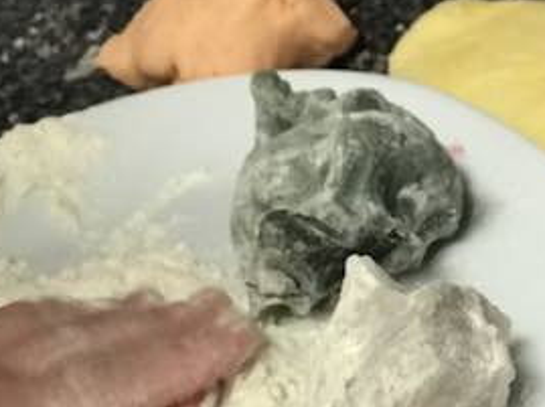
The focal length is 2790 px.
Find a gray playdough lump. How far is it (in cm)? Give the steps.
Pixel: (335, 193)
Opposite edges: (236, 254), (432, 134)
Size in the image = sqrt((432 - 236)^2 + (254 - 134)^2) = 230 px
Real size: about 5.4 cm
Distance from the camera = focal length * real size / size in the image = 2790 * 5.4 / 230 = 65.5 cm
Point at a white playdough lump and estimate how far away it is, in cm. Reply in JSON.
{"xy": [394, 395], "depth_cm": 59.5}
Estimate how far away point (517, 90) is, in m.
0.729
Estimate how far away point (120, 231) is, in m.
0.701
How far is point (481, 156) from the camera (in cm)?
69.0
